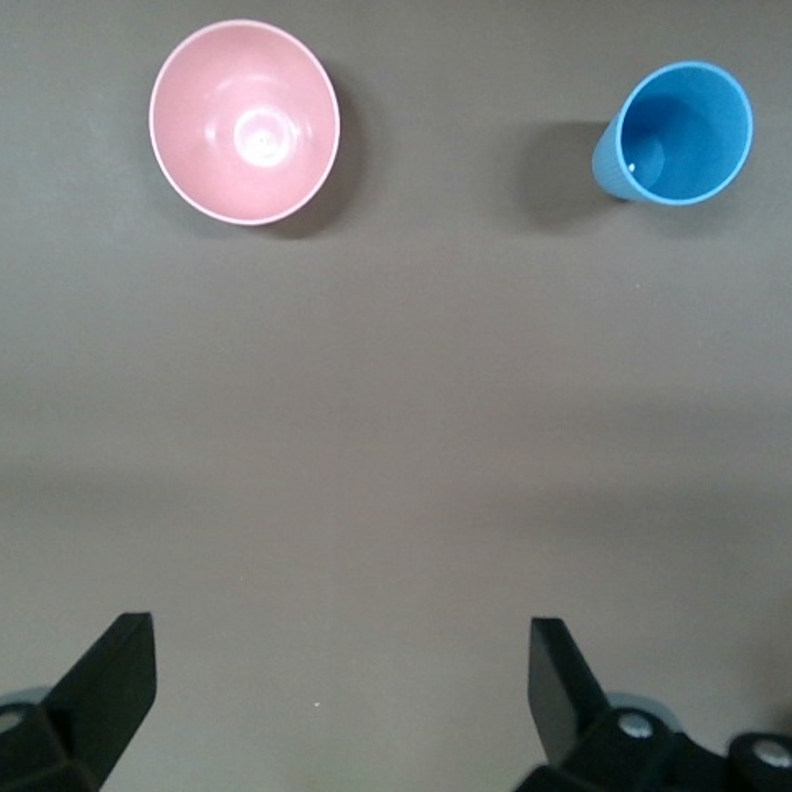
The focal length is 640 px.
Q: in the gripper's own frame, how should the end effector translate to align with the bowl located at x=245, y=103?
Answer: 9.6 cm left and 24.5 cm up, then it's aligned.
What's the depth to the bowl?
Answer: Maybe 48.1 cm.
